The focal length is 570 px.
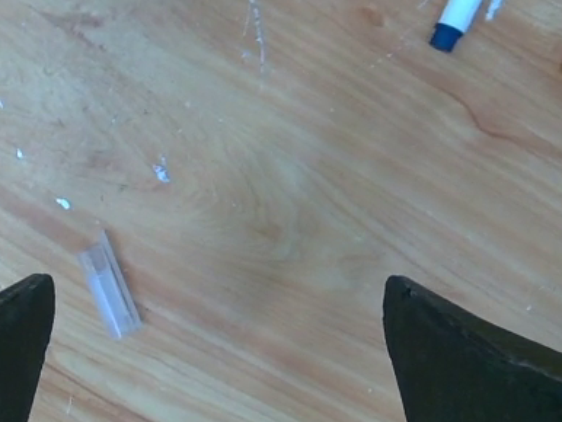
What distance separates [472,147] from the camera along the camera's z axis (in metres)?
0.23

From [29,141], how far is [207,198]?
0.07 metres

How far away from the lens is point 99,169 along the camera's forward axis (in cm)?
22.2

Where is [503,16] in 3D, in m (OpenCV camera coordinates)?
(0.081, -0.071, 0.217)

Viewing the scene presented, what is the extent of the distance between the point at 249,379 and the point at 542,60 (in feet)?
0.56

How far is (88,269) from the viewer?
223 mm

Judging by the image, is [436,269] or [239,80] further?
[436,269]

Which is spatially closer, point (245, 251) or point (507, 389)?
point (507, 389)

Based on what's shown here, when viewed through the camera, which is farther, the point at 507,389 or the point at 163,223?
the point at 163,223

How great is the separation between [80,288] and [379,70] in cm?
14.9

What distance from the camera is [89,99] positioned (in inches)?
8.49

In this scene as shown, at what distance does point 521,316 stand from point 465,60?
0.352 ft

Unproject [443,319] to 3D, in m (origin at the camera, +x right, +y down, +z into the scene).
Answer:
(0.032, 0.021, 0.115)

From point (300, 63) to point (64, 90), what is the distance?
0.09 meters

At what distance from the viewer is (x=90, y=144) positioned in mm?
219

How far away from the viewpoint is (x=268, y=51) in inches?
8.47

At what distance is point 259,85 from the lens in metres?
0.22

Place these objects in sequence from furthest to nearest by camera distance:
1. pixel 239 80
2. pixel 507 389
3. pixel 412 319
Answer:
1. pixel 239 80
2. pixel 412 319
3. pixel 507 389

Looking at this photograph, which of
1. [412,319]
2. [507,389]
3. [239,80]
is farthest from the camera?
[239,80]

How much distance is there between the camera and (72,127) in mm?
218

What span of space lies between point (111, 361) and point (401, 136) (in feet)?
0.50

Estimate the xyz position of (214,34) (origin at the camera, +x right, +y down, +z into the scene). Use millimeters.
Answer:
(-25, -67, 213)

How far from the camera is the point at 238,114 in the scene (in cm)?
22.0
